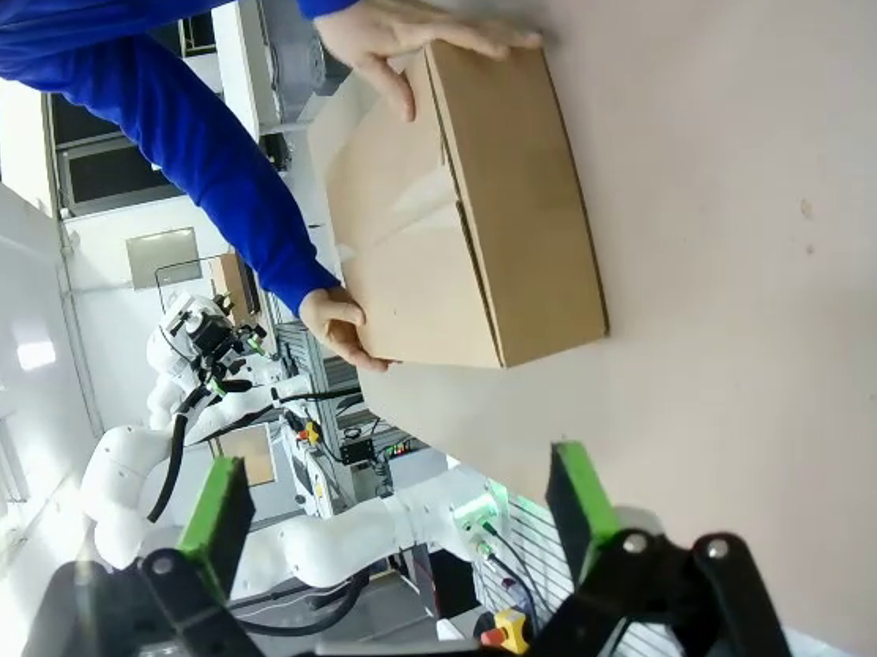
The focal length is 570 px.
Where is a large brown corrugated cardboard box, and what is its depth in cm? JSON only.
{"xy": [458, 213], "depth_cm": 39.5}
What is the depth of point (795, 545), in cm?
27.1
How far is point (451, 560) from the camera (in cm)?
217.5
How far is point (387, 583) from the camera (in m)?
4.050
